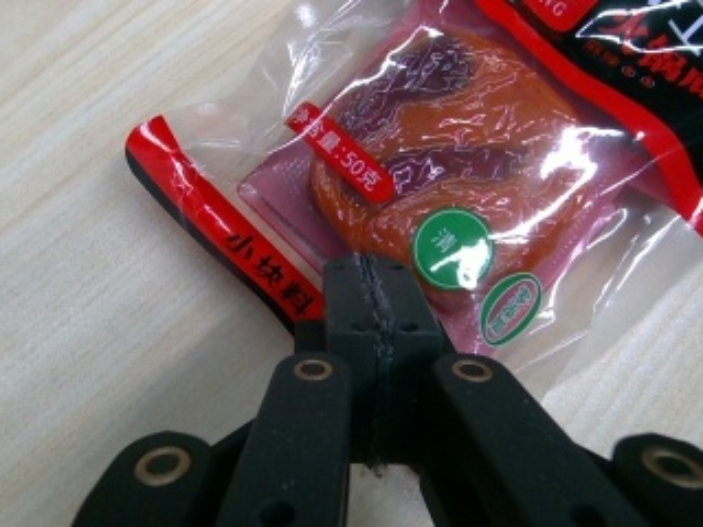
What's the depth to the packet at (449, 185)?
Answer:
11.0 cm
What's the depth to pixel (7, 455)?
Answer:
10.0 cm
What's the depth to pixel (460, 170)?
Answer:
11.1 cm
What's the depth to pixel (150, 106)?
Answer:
12.5 cm
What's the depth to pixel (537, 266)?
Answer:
11.2 cm
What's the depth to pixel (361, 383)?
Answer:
7.7 cm
